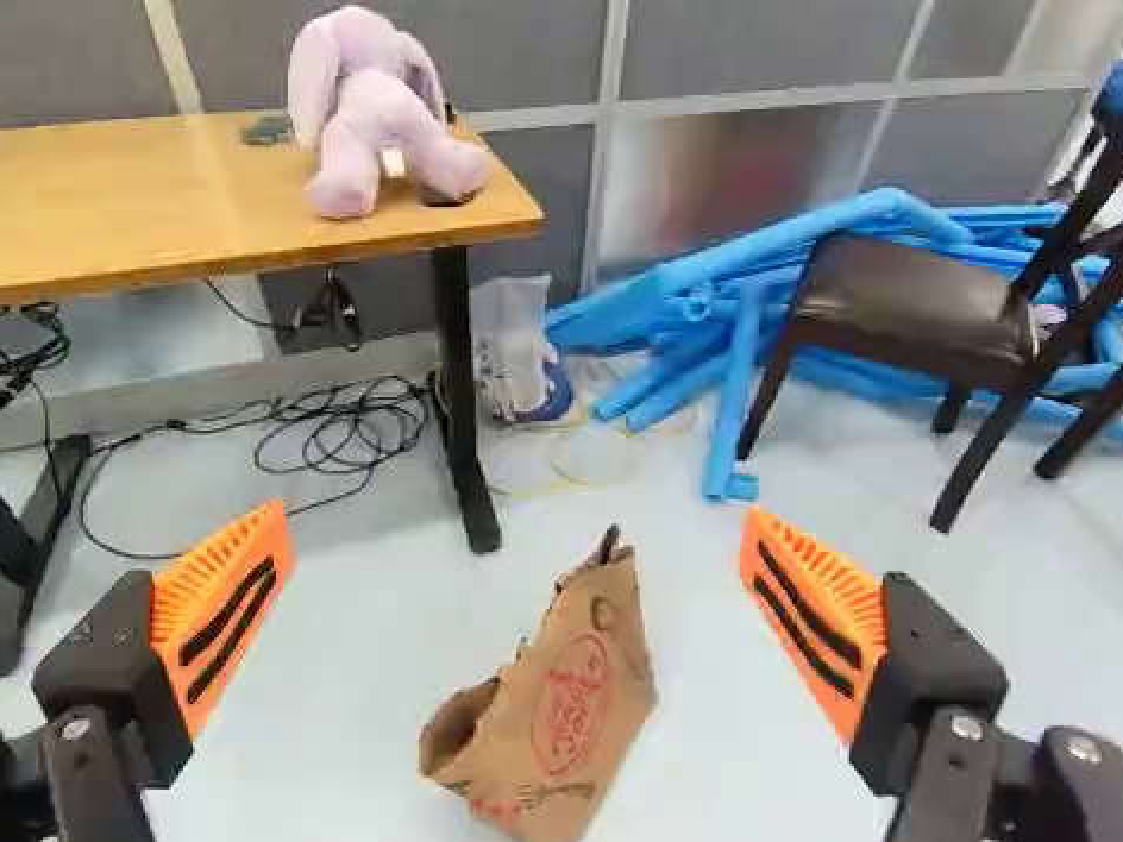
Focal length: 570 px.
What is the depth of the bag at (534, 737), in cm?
70.7
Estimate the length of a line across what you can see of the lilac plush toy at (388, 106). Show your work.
Actual size ≈ 21.4 cm
Edges: (294, 130), (444, 93)
Size in pixels = √((444 - 294)² + (130 - 93)²) = 154 px
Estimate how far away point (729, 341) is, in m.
1.50
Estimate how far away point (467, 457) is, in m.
1.24
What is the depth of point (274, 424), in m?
1.45
